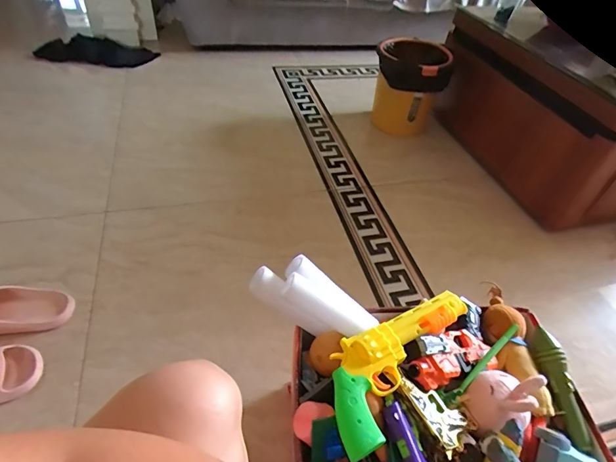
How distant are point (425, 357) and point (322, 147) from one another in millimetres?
1031

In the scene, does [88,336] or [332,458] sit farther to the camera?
[88,336]

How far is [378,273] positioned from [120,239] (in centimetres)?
68.7

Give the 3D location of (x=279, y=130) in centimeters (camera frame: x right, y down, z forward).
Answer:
(-10.7, -37.7, 146.8)

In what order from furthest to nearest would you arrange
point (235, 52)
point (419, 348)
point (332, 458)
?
point (235, 52) → point (419, 348) → point (332, 458)

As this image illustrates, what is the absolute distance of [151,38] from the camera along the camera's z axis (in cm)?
190.1

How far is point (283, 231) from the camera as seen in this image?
3.544 ft

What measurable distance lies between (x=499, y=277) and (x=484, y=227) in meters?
0.25

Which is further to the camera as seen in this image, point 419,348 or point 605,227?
point 605,227

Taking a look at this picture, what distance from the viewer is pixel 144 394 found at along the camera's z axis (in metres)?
0.34

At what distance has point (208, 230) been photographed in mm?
1066

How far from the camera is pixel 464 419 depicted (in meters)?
0.49

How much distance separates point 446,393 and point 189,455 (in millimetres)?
357

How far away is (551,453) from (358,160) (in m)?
1.04

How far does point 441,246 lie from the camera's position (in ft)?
3.61

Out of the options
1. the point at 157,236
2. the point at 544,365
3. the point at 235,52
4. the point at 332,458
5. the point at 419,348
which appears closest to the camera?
the point at 332,458

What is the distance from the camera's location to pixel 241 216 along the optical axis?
3.576 feet

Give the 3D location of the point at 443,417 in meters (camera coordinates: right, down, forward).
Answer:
(0.166, 0.229, 0.478)

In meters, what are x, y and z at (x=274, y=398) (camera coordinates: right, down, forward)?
(-0.066, 0.328, 0.764)

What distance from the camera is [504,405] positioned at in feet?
1.58

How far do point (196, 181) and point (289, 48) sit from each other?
1.01 meters

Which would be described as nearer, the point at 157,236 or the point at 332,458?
the point at 332,458

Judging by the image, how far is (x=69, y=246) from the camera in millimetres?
1074
